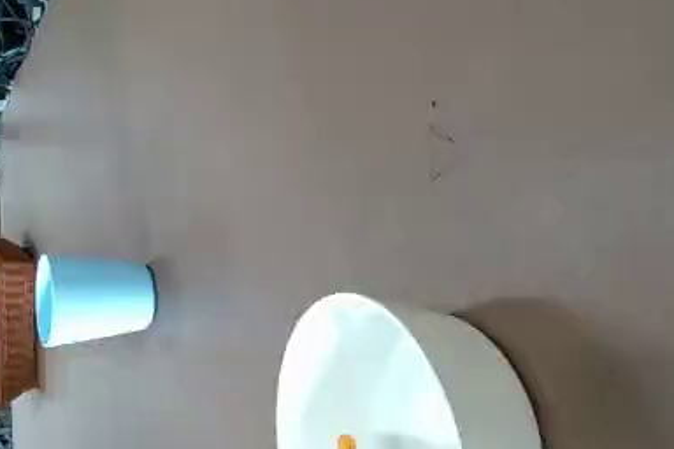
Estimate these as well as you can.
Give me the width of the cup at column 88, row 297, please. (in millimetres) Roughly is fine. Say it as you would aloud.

sixty-four millimetres

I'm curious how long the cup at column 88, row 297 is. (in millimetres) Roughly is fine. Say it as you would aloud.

ninety-nine millimetres

